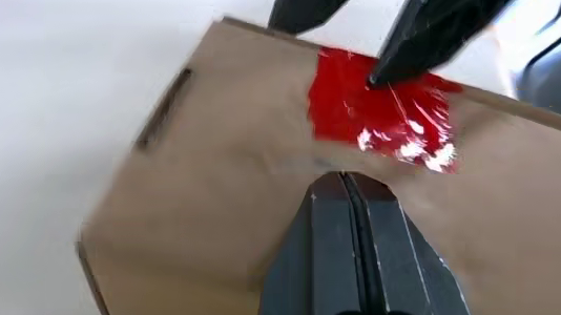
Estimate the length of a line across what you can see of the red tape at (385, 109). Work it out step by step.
True size: about 4.6 cm
Opposite edges: (310, 89), (450, 126)
Size in pixels = sqrt((450 - 310)^2 + (126 - 89)^2) = 145 px
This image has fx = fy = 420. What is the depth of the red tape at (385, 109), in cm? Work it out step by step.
Depth = focal length * true size / size in pixels = 420 * 4.6 / 145 = 13.3 cm
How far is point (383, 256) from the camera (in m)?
0.06
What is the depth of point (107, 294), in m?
0.10
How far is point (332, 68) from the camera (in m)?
0.14
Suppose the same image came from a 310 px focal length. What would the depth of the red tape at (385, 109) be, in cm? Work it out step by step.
Depth = focal length * true size / size in pixels = 310 * 4.6 / 145 = 9.8 cm
